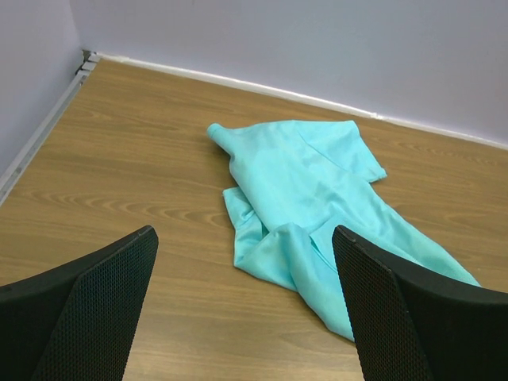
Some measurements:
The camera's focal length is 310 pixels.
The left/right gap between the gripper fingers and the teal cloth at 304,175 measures 8.0 cm to the right.
